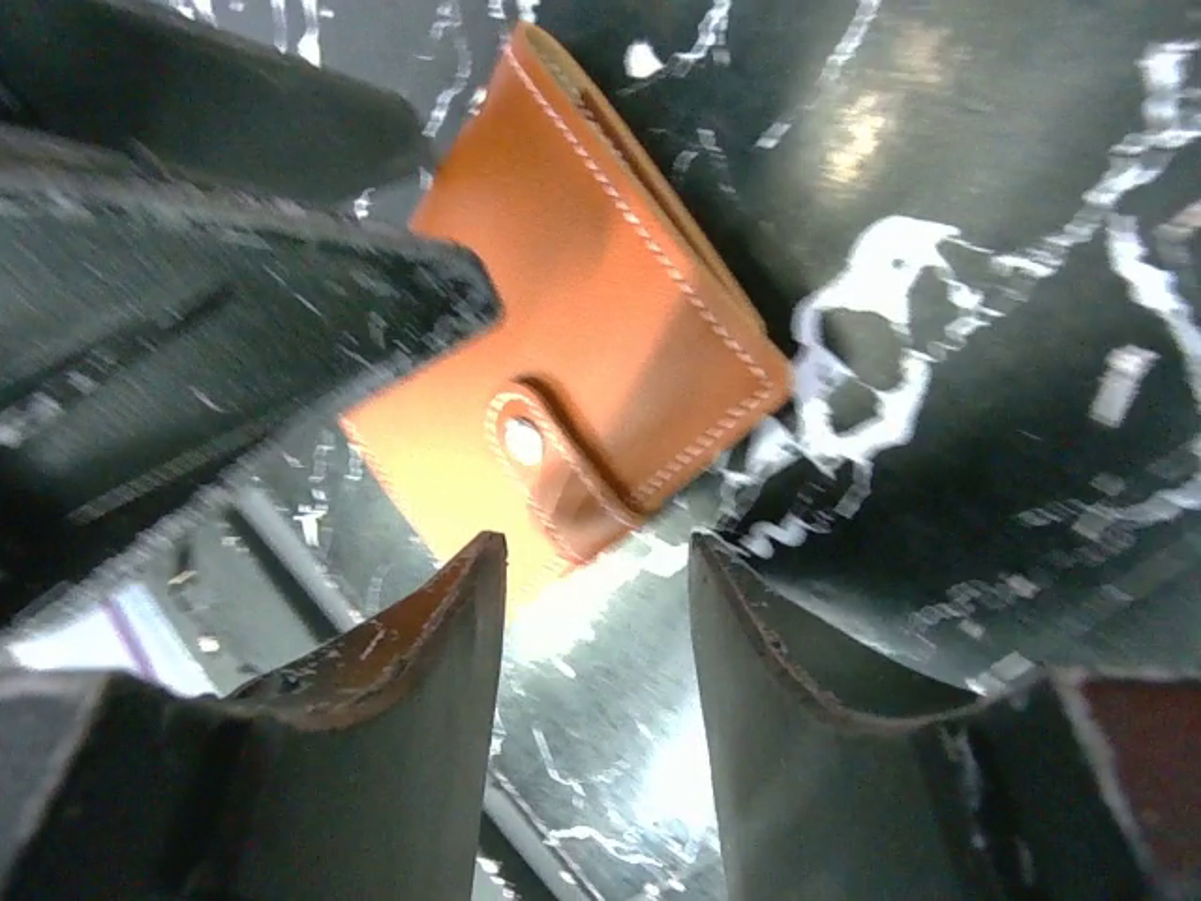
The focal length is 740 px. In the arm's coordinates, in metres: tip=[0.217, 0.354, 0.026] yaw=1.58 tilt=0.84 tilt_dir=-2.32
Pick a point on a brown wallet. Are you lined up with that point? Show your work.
Brown wallet: at (627, 365)
Where the gripper would land if it went straight down: (600, 553)
Offset right in the picture ≈ 0.007 m
Offset up in the picture ≈ 0.040 m
Picture right, in the arm's axes = (cos(yaw), sin(yaw)) = (cos(1.58), sin(1.58)) = (-0.009, 1.000)
Picture up, in the arm's axes = (-sin(yaw), cos(yaw)) = (-1.000, -0.009)
Move = offset right × picture right + offset up × picture up = 0.007 × (-0.009, 1.000) + 0.040 × (-1.000, -0.009) = (-0.040, 0.007) m
Goal = tip + move = (0.217, 0.354) + (-0.040, 0.007) = (0.177, 0.361) m
Length of the move = √((-0.040)² + 0.007²) = 0.041 m
Lined up (within 0.02 m)? 0.041 ≥ 0.02, so no
